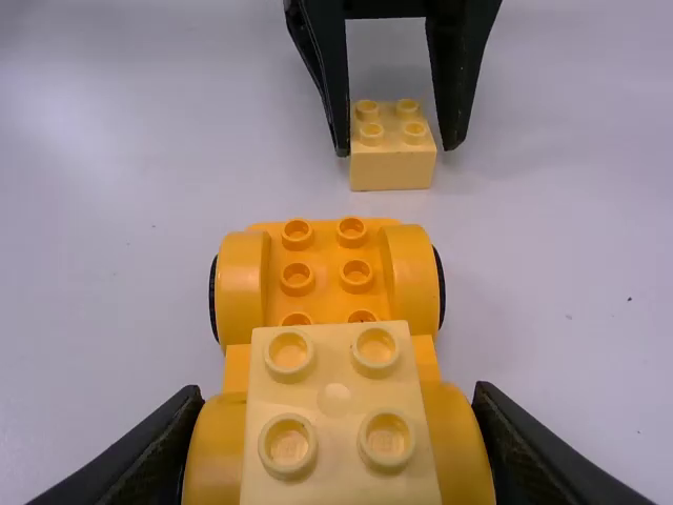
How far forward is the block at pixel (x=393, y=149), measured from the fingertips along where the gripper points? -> Roughly 8.6 cm ahead of the tips.
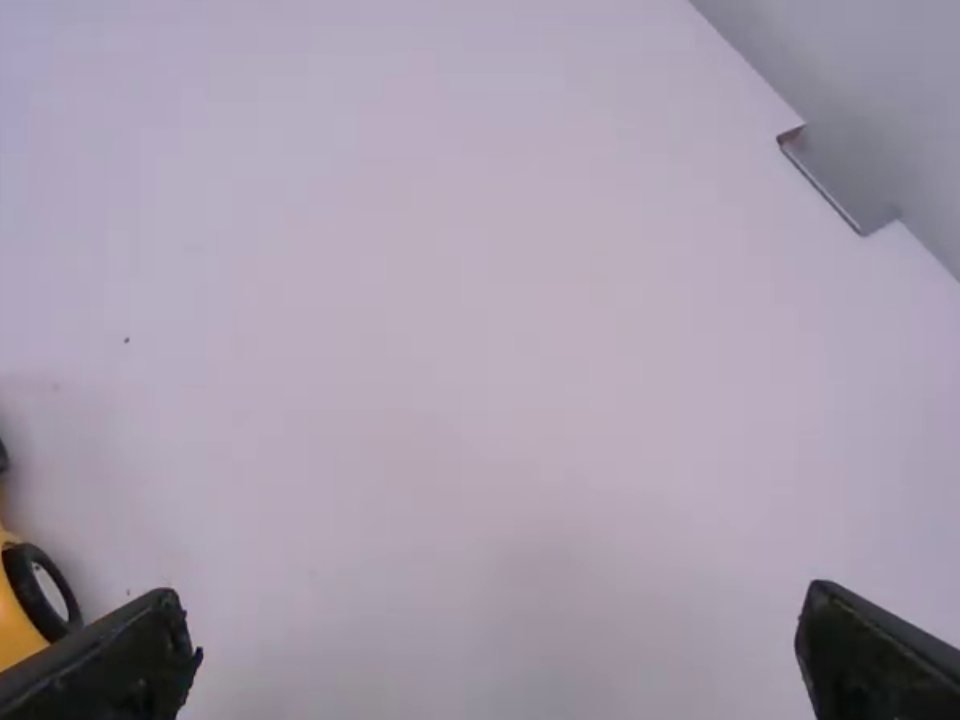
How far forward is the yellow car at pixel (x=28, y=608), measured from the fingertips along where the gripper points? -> Roughly 2.8 cm ahead of the tips.
